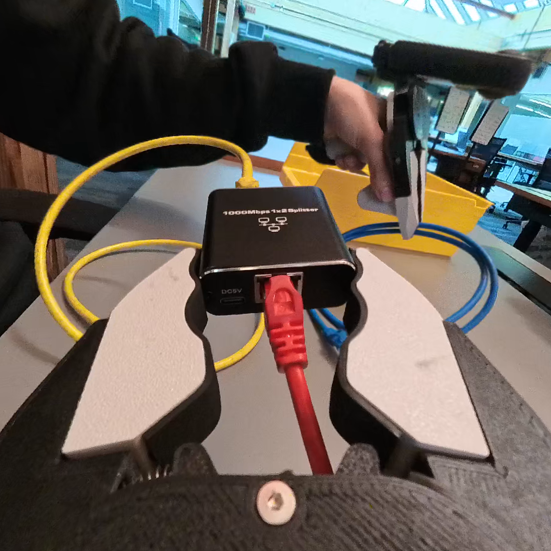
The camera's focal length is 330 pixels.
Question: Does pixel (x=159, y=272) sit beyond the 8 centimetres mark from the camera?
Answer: yep

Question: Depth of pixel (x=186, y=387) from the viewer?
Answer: The picture puts pixel (x=186, y=387) at a depth of 7.2 centimetres.

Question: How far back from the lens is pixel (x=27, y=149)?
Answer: Along the camera's viewing axis, pixel (x=27, y=149) is 74.8 centimetres out.

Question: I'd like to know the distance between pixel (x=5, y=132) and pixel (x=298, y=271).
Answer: Going straight from pixel (x=5, y=132) to pixel (x=298, y=271) covers 39.6 centimetres.

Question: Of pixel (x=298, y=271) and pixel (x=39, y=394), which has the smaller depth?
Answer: Looking at pixel (x=298, y=271) and pixel (x=39, y=394), the camera sits closer to pixel (x=39, y=394).

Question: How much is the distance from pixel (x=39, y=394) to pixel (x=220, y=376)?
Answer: The real-world distance between pixel (x=39, y=394) and pixel (x=220, y=376) is approximately 16.4 centimetres.

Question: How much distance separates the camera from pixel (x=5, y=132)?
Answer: Pixel (x=5, y=132) lies at roughly 34.0 centimetres from the camera.

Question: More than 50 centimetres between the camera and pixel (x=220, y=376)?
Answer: nope

